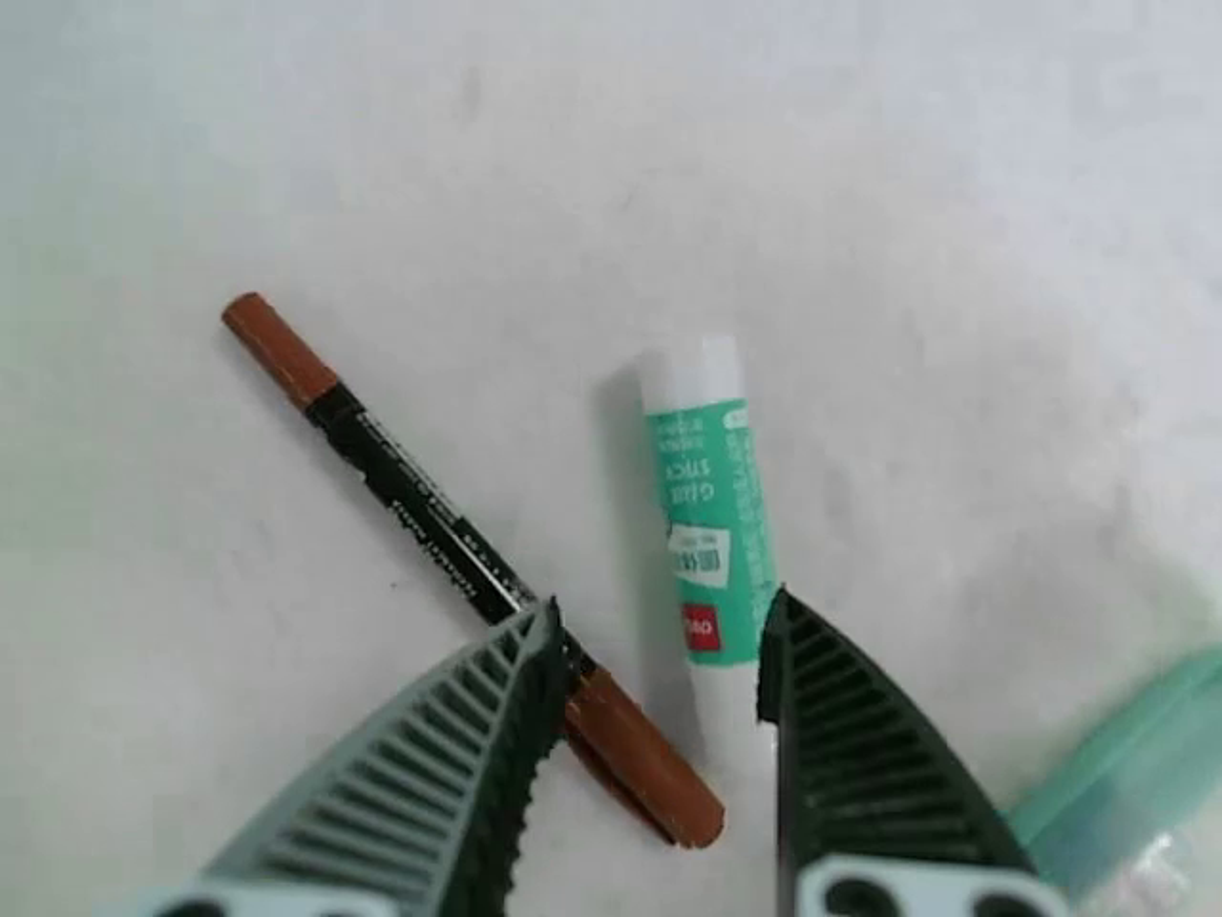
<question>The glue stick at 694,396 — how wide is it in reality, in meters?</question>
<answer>About 0.020 m, judging by the image.</answer>
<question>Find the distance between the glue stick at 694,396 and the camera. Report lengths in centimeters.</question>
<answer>17.0 cm, roughly.</answer>
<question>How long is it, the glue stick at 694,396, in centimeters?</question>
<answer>close to 9.5 cm</answer>
